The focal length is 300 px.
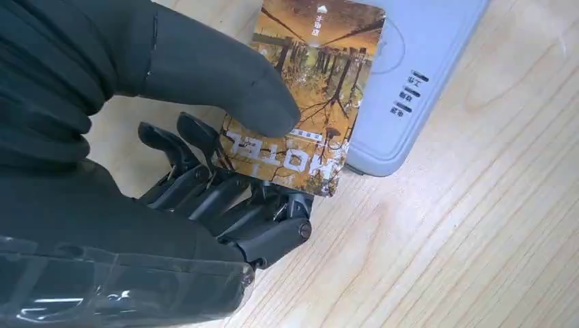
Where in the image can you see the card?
[310, 102]

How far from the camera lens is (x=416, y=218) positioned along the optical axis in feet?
0.55

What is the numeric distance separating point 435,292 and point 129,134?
20.5cm

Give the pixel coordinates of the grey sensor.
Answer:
(417, 76)

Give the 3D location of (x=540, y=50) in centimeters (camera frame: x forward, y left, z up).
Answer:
(16.2, -13.9, 6.4)

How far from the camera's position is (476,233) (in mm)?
169

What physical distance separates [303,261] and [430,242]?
2.89 inches

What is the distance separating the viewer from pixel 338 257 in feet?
0.55

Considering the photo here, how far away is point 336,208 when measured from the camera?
166 mm

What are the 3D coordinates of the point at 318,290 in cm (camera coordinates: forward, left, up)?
(16.9, -1.6, -7.1)

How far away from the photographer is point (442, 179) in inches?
6.51

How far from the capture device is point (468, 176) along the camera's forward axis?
166 millimetres

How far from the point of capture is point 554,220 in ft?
0.56

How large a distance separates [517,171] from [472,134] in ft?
0.11

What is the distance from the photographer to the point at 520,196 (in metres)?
0.17

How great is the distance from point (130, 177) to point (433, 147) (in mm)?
180
